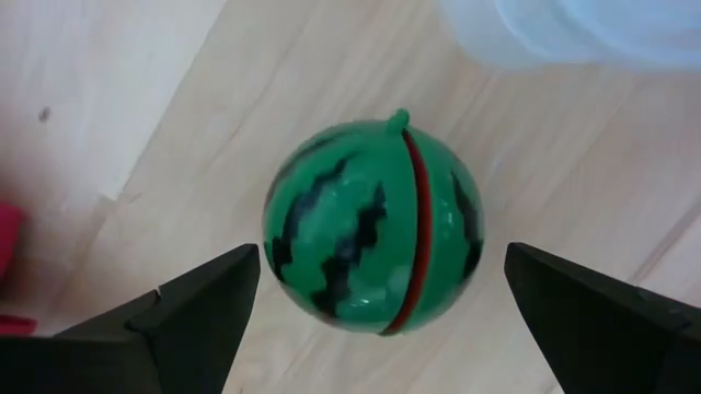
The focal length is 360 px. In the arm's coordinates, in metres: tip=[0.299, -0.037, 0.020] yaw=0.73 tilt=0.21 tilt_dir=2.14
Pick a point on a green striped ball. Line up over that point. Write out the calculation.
Green striped ball: pixel (372, 223)
Going straight down, the gripper lands at: (386, 262)
Error right in the picture: about -0.006 m
Error up in the picture: about 0.016 m
Picture right, in the arm's axes = (cos(yaw), sin(yaw)) = (cos(0.73), sin(0.73)) = (0.745, 0.667)
Picture up, in the arm's axes = (-sin(yaw), cos(yaw)) = (-0.667, 0.745)
Move = error right * picture right + error up * picture up = -0.006 * (0.745, 0.667) + 0.016 * (-0.667, 0.745) = (-0.015, 0.008) m
New position = tip + move = (0.299, -0.037) + (-0.015, 0.008) = (0.284, -0.029) m
Distance to move = sqrt((-0.015)^2 + 0.008^2) = 0.017 m
Lined up to begin with (within 0.02 m)? 0.017 < 0.02, so yes
